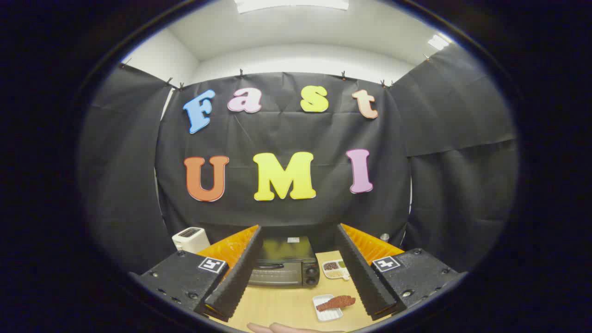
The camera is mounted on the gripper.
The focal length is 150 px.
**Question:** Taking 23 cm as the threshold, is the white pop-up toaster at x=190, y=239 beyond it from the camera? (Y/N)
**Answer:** Y

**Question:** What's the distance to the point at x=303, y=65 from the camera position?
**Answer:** 94.3 cm

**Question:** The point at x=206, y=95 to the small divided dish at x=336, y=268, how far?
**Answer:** 147.2 cm

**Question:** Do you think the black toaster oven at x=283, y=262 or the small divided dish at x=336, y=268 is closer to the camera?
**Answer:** The black toaster oven

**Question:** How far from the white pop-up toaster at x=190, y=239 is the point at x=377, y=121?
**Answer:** 137.7 cm

